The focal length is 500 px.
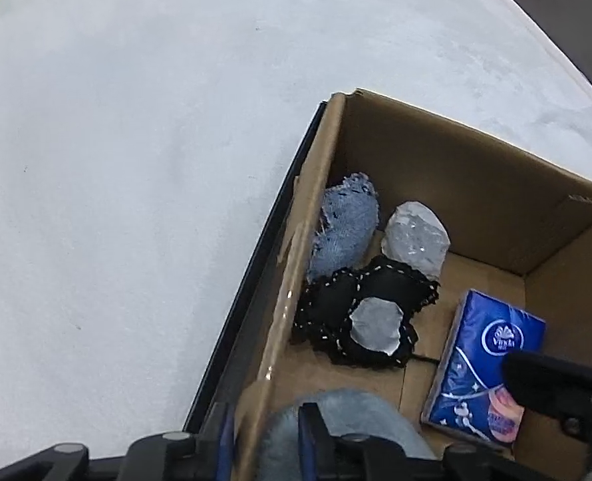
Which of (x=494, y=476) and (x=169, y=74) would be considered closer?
(x=494, y=476)

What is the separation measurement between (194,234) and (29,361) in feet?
0.381

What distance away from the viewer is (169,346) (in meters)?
0.242

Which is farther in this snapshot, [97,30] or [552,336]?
[97,30]

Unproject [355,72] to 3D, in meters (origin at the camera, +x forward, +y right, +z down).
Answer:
(0.373, 0.047, -0.133)

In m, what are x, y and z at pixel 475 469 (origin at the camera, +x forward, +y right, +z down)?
(0.082, 0.035, 0.042)

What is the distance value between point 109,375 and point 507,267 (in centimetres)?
23.4

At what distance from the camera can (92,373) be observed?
228 mm

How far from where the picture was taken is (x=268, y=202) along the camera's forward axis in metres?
0.297

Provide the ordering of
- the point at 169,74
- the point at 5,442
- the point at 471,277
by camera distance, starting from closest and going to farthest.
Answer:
1. the point at 5,442
2. the point at 471,277
3. the point at 169,74

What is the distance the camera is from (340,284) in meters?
0.226

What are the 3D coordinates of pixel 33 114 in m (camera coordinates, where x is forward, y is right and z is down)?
(0.313, -0.186, -0.096)

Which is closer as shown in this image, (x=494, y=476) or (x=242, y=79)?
(x=494, y=476)

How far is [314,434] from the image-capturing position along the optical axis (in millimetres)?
112

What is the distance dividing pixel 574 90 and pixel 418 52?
16.6 cm

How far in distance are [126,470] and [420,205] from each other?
0.671 ft

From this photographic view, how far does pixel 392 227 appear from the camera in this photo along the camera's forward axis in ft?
0.810

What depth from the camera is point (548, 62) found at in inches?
16.97

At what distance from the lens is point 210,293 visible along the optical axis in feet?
0.856

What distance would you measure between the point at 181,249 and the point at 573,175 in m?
0.210

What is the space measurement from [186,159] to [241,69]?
0.097m

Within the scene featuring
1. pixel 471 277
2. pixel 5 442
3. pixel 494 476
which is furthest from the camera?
pixel 471 277

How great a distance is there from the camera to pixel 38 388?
21.9 cm
